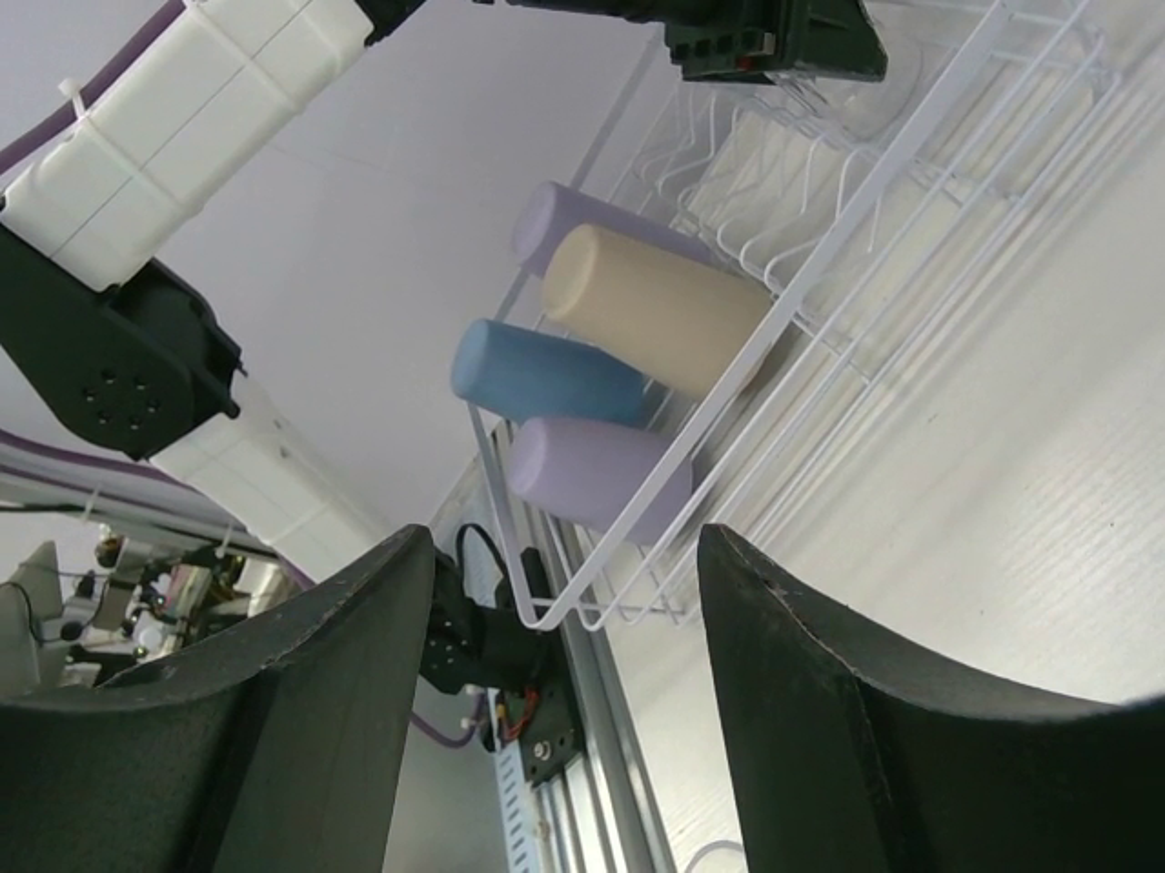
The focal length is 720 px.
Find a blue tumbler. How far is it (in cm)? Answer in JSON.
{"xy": [519, 373], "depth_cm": 50.1}
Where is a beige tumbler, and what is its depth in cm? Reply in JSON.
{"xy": [674, 317], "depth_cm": 41.9}
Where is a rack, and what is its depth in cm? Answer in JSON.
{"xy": [778, 177], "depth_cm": 53.1}
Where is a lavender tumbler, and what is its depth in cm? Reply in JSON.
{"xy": [576, 468], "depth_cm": 43.9}
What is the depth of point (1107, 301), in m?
0.31
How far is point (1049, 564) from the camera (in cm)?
29.5
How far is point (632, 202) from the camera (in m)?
0.59
